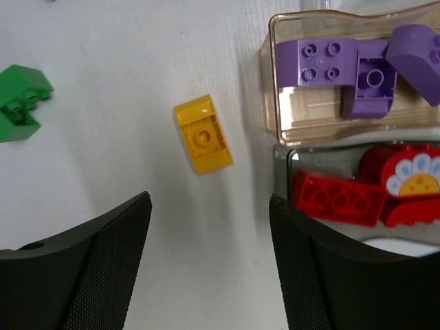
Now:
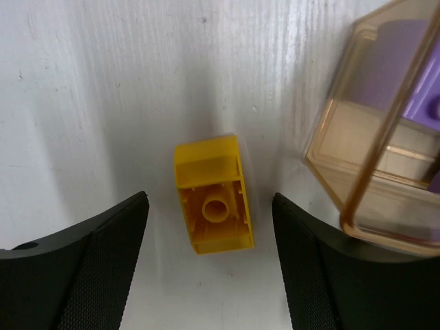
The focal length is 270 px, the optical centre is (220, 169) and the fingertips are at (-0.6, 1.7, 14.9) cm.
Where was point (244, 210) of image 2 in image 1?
[220, 133]
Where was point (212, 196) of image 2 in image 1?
[199, 127]
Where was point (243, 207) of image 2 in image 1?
[219, 132]
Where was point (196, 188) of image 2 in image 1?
[190, 124]
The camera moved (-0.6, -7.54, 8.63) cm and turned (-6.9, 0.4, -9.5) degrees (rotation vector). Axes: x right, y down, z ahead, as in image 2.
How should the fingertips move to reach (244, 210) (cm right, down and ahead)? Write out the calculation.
Match in image 1: (220, 133)
Lens distortion: small
With the camera's turn undone = (220, 133) rotated by (6.9, -0.4, 9.5) degrees = (227, 100)
Disparity in y = 100 - 210 = -110 px
Pixels from centre = 100 - 169 = -69 px
Depth = (focal length * move down - pixels from centre * move ahead) / disparity = (270 * (-7.54) - (-69) * 8.63) / (-110) = (-2035.8 - (-595.47)) / (-110) = -1440.33 / (-110) = 13.1 cm
Right of the camera = (x - centre x) * depth / focal length = (244 - 220) * 13.1 / 270 = 1.2 cm
Down from the camera = (y - centre y) * depth / focal length = (210 - 169) * 13.1 / 270 = 2.0 cm
From the fingertips = (right, down, depth) - fingertips = (1.2, 2.0, 13.1) - (-0.6, 1.7, 14.9) = (1.8, 0.3, -1.8) cm
Between the fingers? maybe
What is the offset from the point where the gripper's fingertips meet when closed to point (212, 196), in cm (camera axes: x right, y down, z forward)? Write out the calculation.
Match in image 1: (199, 127)
Lens distortion: small
With the camera's turn undone = (199, 127) rotated by (6.9, -0.4, 9.5) degrees = (207, 90)
Disparity in y = 90 - 196 = -106 px
Pixels from centre = 90 - 169 = -79 px
Depth = (focal length * move down - pixels from centre * move ahead) / disparity = (270 * (-7.54) - (-79) * 8.63) / (-106) = (-2035.8 - (-681.77)) / (-106) = -1354.03 / (-106) = 12.8 cm
Right of the camera = (x - centre x) * depth / focal length = (212 - 220) * 12.8 / 270 = -0.4 cm
Down from the camera = (y - centre y) * depth / focal length = (196 - 169) * 12.8 / 270 = 1.3 cm
From the fingertips = (right, down, depth) - fingertips = (-0.4, 1.3, 12.8) - (-0.6, 1.7, 14.9) = (0.2, -0.4, -2.1) cm
Between the fingers? no
